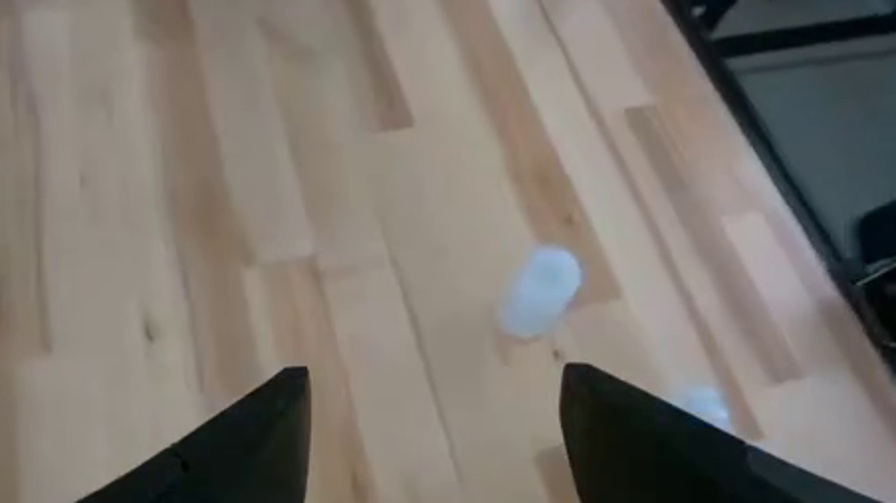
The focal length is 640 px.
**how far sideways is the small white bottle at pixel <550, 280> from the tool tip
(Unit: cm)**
7.7cm right

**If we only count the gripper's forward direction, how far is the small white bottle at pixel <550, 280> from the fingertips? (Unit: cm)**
about 21.3cm

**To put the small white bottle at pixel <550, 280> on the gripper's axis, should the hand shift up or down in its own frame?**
down

